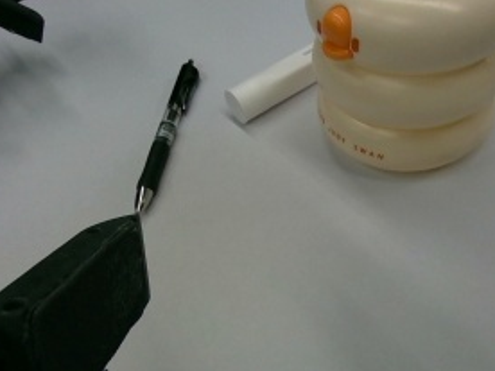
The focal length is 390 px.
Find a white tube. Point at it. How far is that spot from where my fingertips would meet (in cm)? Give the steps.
Where the fingertips would meet: pixel (327, 223), depth ≈ 11.2 cm
White tube: pixel (286, 77), depth ≈ 26.2 cm
Ahead = object depth - fingertip depth = 26.2 - 11.2 = 15.0 cm
Right of the fingertips ≈ -1.6 cm
Down from the fingertips ≈ -8.9 cm
Distance = √(ahead² + right² + down²) = √(15.0² + (-1.6)² + (-8.9)²) = 17.5 cm
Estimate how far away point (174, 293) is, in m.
0.198
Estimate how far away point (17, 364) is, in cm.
5.7
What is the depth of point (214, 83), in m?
0.301
